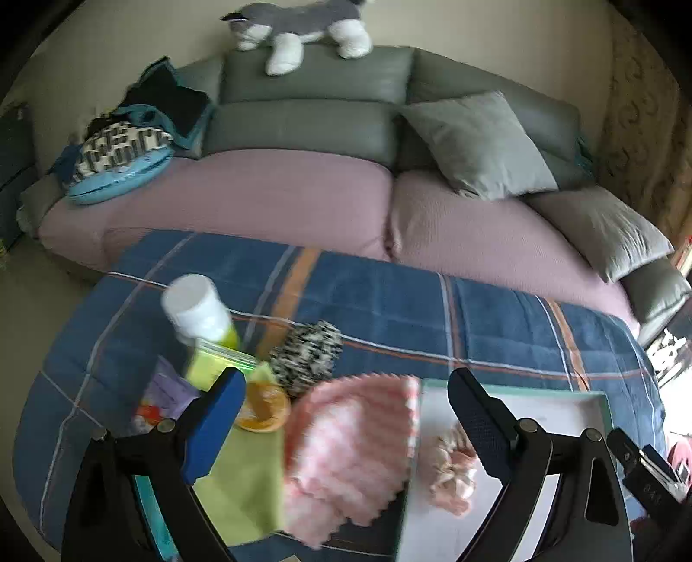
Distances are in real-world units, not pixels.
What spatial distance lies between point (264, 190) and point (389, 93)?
629mm

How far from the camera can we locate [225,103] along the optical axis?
2.635ft

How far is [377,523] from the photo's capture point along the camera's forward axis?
162 millimetres

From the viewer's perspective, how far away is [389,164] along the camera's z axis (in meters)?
0.824

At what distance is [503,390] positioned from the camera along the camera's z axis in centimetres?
22.7

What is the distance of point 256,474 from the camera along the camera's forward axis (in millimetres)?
155

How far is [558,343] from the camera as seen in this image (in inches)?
11.90

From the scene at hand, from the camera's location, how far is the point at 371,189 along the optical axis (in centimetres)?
62.4

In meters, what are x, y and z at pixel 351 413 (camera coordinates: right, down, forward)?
(0.006, 0.100, 0.212)

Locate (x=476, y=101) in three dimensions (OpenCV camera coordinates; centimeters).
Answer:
(41.5, -61.6, 58.9)

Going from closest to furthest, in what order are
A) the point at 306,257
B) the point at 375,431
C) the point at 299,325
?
the point at 375,431 → the point at 299,325 → the point at 306,257

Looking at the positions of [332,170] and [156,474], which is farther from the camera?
[332,170]

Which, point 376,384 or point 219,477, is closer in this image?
point 219,477

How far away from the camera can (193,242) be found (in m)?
0.396

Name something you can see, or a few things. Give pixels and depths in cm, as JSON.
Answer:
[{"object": "flat box", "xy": [517, 392], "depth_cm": 22.6}, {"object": "yellow-green bottle", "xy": [203, 322], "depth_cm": 20.3}, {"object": "pale pink crinkly scrunchie", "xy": [450, 471], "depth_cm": 17.4}]

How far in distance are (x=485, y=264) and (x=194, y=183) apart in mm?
716

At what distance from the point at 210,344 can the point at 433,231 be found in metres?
0.434

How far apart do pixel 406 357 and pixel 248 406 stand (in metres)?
0.171
